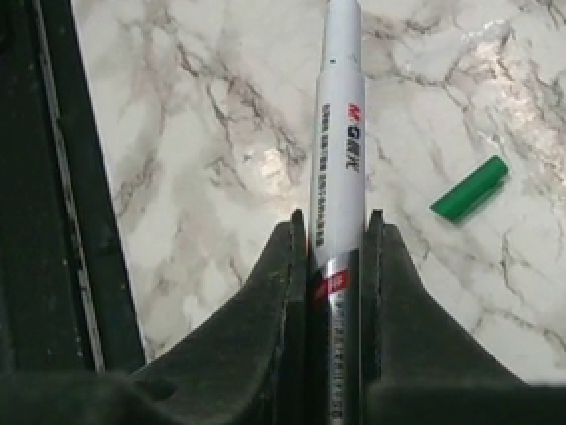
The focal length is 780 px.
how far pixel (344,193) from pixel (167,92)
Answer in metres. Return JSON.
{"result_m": 0.361}
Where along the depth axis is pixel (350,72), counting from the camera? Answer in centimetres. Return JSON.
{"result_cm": 15.4}
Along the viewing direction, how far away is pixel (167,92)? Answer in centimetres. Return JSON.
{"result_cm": 48.2}
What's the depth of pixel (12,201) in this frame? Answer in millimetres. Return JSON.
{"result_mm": 503}
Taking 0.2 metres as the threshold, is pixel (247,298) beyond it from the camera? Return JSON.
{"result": false}
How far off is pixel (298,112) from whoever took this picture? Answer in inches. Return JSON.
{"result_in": 17.2}
